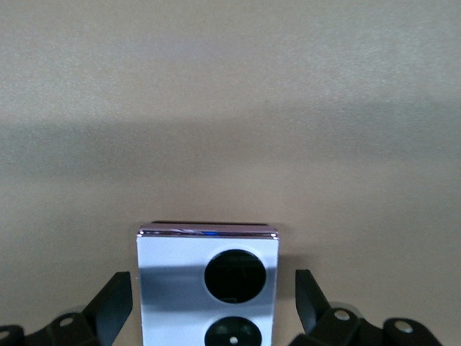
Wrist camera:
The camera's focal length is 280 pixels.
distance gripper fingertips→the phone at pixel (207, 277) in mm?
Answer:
23 mm
